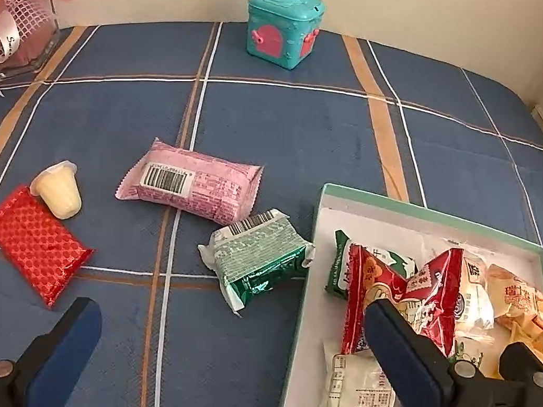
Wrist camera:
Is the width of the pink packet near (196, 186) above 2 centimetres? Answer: yes
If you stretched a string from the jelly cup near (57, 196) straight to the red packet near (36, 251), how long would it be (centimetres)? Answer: 4.9
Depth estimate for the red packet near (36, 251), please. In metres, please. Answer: 0.228
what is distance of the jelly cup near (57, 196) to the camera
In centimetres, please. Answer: 23.8
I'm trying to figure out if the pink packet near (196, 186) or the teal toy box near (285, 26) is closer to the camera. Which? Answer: pink packet
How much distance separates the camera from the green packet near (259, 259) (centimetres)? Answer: 20.5
